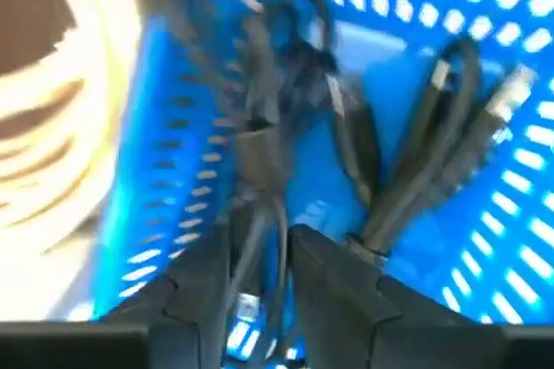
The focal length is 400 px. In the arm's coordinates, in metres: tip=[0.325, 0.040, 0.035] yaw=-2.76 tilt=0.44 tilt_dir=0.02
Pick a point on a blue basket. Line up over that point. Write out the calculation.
Blue basket: at (511, 254)
Spot straight below the gripper: (263, 239)
Error right in the picture ≈ 0.063 m
Error up in the picture ≈ -0.004 m
Picture right, in the arm's axes = (cos(yaw), sin(yaw)) = (cos(-2.76), sin(-2.76)) = (-0.928, -0.372)
Picture up, in the arm's axes = (-sin(yaw), cos(yaw)) = (0.372, -0.928)
Move = error right × picture right + error up × picture up = 0.063 × (-0.928, -0.372) + (-0.004) × (0.372, -0.928) = (-0.060, -0.020) m
Goal = tip + move = (0.325, 0.040) + (-0.060, -0.020) = (0.265, 0.020) m
Distance to move = √((-0.060)² + (-0.020)²) = 0.063 m
Already lined up (within 0.02 m)? 0.063 ≥ 0.02, so no
